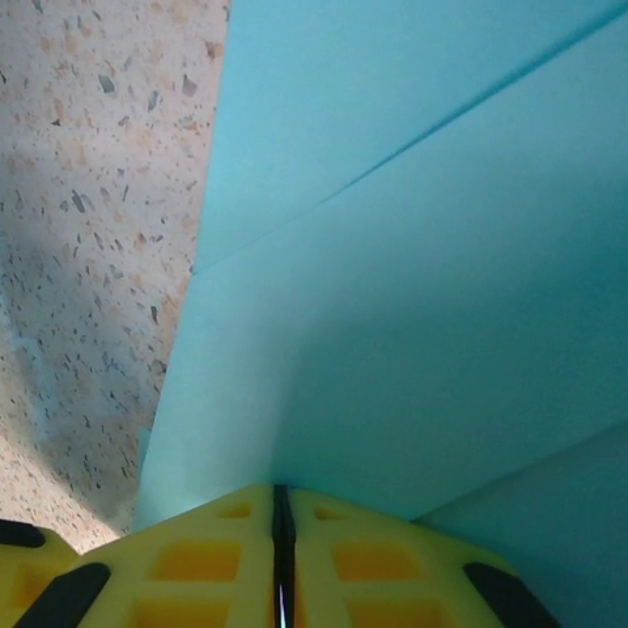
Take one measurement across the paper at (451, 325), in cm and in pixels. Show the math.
Actual size ≈ 4.0 cm
Edge pixels: (364, 180), (533, 460)
Apparent size = √((533 - 364)² + (460 - 180)²) = 327 px
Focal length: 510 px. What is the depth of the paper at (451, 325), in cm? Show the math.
Distance = focal length · actual size / apparent size = 510 · 4.0 / 327 = 6.2 cm
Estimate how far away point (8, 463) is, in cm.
19.4
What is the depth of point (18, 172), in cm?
11.9
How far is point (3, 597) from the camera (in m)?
0.100
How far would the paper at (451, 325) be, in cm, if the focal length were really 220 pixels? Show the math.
Distance = focal length · actual size / apparent size = 220 · 4.0 / 327 = 2.7 cm
